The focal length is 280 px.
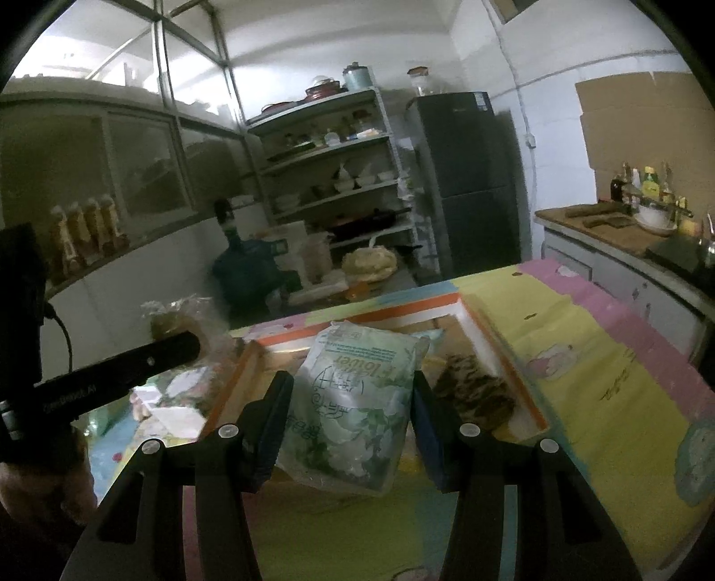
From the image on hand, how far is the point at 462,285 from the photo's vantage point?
426 mm

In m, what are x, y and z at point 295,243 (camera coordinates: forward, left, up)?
(1.374, 0.288, 0.315)

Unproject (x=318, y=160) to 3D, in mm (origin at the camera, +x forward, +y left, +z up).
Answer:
(1946, 258, 1134)

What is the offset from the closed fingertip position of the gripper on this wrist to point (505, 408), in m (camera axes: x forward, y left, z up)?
(0.053, -0.120, -0.045)

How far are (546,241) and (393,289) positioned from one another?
0.723 meters

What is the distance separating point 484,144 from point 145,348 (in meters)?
2.030

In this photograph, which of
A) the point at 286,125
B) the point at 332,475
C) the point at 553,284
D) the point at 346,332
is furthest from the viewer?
the point at 286,125

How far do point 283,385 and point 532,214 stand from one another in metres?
2.219

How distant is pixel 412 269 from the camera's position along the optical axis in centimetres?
204.0

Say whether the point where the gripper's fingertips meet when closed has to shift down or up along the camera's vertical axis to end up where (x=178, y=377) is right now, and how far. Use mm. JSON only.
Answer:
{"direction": "down", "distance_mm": 55}

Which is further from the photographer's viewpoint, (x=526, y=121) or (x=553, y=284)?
(x=526, y=121)

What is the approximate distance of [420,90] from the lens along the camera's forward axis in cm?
159.4

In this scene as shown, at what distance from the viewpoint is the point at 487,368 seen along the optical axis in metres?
0.248

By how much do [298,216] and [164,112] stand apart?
1339 mm

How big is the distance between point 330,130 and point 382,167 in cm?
53.1

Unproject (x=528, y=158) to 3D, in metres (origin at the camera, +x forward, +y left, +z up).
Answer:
(1.447, -1.250, 1.037)

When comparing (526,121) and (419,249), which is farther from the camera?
(419,249)

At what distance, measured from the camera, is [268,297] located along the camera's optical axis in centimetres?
106.1

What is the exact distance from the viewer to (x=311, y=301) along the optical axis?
3.565ft

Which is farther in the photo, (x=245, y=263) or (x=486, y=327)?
(x=245, y=263)

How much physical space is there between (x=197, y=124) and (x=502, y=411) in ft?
5.949

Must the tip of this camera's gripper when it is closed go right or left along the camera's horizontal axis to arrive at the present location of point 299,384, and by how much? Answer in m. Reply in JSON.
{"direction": "left", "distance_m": 0.024}

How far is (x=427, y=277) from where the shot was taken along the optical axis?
6.858 ft

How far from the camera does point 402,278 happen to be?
1.261m

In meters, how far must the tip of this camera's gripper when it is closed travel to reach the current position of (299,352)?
0.257

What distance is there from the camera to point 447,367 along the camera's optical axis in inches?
9.17

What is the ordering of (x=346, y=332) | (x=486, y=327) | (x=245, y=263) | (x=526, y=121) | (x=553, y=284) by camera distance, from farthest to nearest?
(x=526, y=121), (x=245, y=263), (x=553, y=284), (x=486, y=327), (x=346, y=332)
